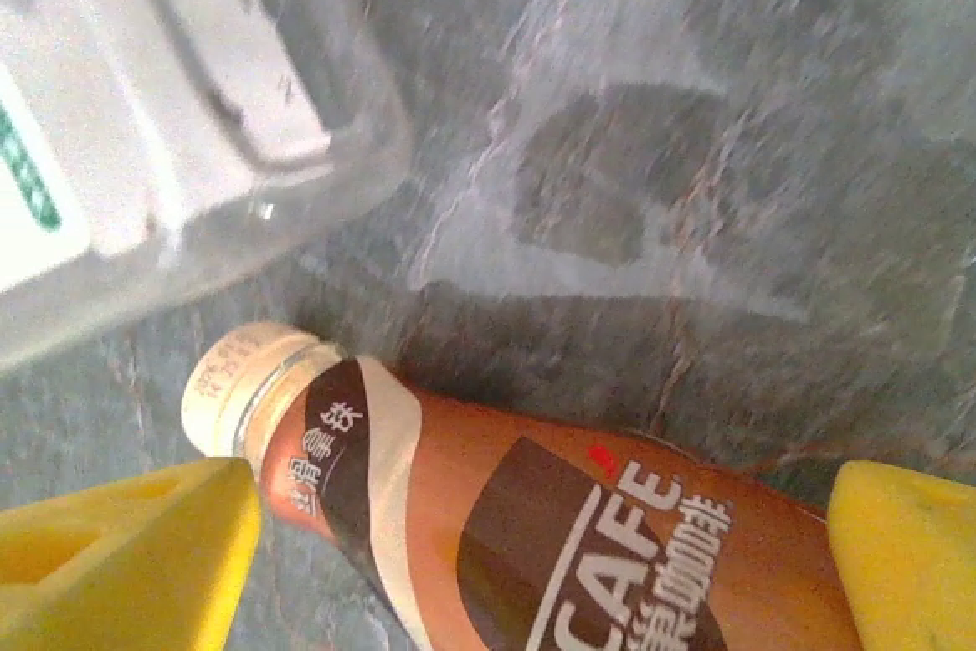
Distance and direction, both horizontal and vertical, from the gripper's aim to the orange-brown bottle (millimetres)? Number only. Positive means right and up. (-5, -7)
Tell me how far into the scene the orange-brown bottle sits, measured from the camera. [millimetres] Number only. 95
